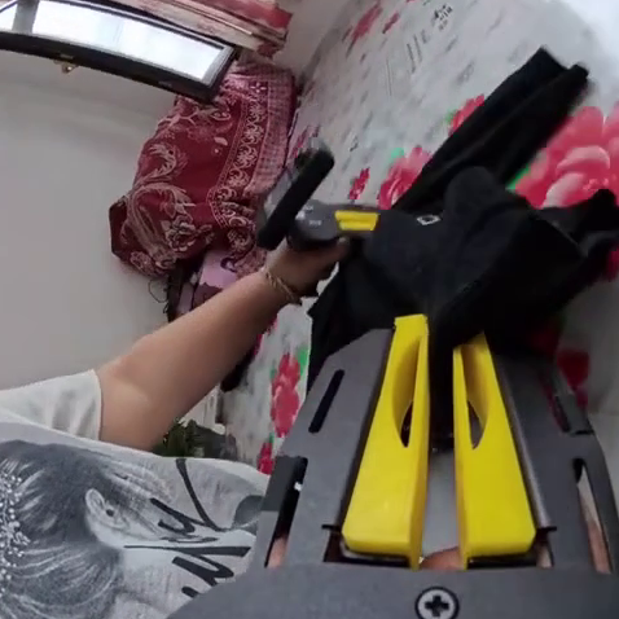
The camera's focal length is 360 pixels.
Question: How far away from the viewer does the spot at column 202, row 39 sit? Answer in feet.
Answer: 6ft

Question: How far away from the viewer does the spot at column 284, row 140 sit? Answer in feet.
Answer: 6ft

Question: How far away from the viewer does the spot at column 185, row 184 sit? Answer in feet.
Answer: 5ft

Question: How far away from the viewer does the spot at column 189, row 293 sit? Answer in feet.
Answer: 6ft

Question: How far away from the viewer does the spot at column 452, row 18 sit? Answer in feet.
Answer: 2ft

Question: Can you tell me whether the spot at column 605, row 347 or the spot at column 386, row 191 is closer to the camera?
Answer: the spot at column 605, row 347

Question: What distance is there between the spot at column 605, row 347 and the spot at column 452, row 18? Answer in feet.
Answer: 3ft

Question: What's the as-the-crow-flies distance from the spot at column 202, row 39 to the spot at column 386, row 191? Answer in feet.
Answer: 7ft

